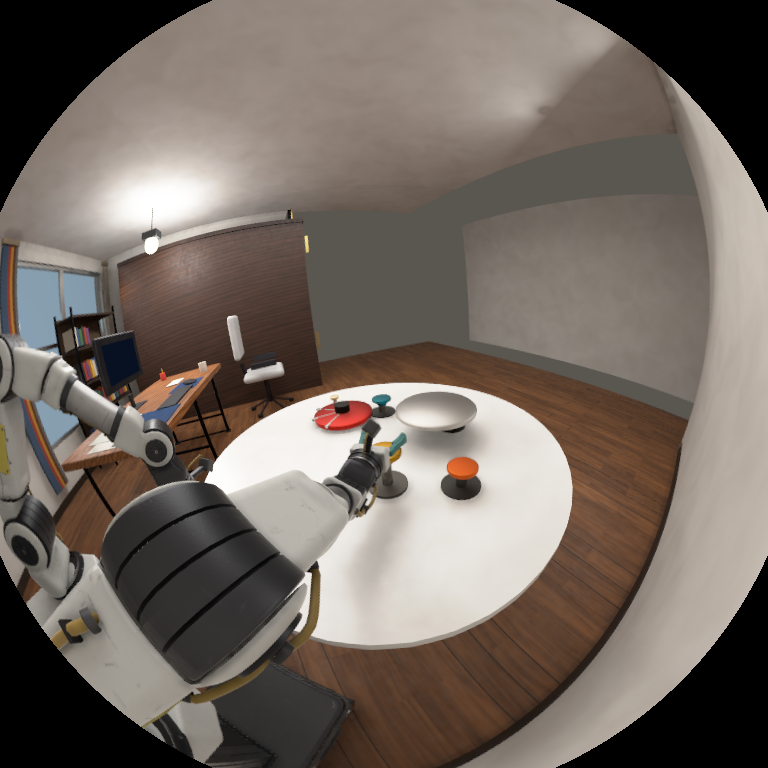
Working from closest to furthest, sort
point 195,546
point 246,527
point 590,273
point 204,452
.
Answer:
point 195,546 < point 246,527 < point 204,452 < point 590,273

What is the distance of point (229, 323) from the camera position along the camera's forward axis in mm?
2354

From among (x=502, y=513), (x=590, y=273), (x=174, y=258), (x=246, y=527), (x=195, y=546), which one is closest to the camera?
(x=195, y=546)

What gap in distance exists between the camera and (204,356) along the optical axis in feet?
9.310

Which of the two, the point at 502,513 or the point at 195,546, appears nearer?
the point at 195,546

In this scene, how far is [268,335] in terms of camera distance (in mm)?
3176

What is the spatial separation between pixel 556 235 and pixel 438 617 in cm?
496.9

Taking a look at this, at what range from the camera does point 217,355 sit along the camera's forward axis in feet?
9.585

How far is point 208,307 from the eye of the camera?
2698 mm

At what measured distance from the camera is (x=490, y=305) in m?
5.055

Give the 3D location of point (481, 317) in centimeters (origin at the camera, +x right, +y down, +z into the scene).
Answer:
(224.3, -153.0, 540.4)

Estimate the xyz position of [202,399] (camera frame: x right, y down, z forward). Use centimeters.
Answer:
(-257.5, 22.0, 295.4)

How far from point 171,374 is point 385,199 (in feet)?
13.681

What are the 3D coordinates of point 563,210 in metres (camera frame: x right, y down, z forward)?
(3.002, -2.902, 2.771)

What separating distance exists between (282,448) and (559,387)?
3.273 m

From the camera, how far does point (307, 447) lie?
2.482 feet

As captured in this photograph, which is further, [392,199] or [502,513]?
[392,199]

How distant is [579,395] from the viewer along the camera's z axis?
2.443 m

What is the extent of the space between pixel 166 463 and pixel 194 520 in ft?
1.078

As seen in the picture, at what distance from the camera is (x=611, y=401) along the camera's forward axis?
2.156m

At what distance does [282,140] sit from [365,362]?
12.581 ft

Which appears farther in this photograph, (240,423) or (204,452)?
(240,423)

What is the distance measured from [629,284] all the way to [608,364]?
132.6 centimetres
